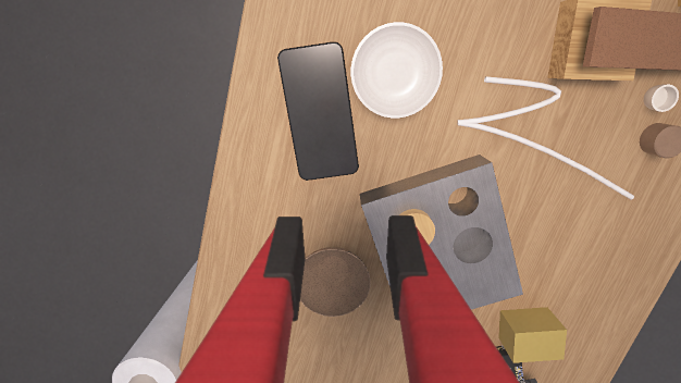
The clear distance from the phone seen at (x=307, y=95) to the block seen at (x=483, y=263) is 2.8cm.
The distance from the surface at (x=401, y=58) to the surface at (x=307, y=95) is 11.4cm.
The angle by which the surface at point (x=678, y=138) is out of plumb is 90 deg.
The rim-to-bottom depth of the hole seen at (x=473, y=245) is 3.3cm.
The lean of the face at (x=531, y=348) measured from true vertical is 90 deg.
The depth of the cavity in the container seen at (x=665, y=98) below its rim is 1.2cm.
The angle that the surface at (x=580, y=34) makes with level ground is 0 deg.
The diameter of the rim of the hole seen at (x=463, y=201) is 3.5cm.
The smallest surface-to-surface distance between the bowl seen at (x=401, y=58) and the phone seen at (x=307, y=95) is 1.3cm.
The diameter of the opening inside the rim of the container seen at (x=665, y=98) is 2.6cm.
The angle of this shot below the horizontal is 73 deg.
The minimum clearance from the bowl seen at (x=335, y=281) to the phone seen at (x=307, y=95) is 8.4cm.
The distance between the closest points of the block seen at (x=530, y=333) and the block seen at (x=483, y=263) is 4.7cm.
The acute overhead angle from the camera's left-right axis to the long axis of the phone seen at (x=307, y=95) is 82 deg.
